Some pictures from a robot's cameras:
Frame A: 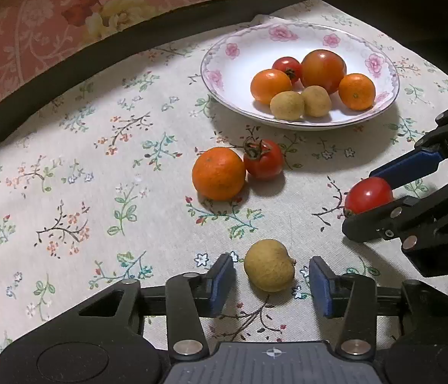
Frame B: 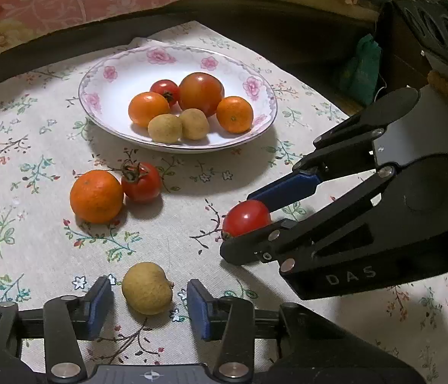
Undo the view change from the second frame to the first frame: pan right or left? right
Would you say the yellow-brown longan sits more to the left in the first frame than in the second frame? no
